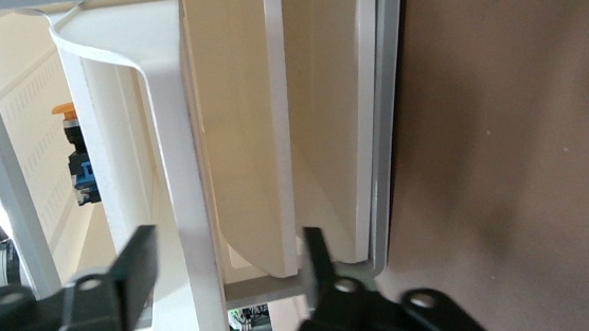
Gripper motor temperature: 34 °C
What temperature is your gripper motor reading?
My gripper motor is reading 34 °C.
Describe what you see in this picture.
Black gripper jaws are in front of a white and cream unit with panels or compartments, with a small orange, black and blue object on the left and a plain brown surface on the right.
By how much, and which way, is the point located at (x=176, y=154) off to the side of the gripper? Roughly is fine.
1 in to the left
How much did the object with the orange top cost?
Can't tell from the photo.
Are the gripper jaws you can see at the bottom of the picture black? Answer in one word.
Yes
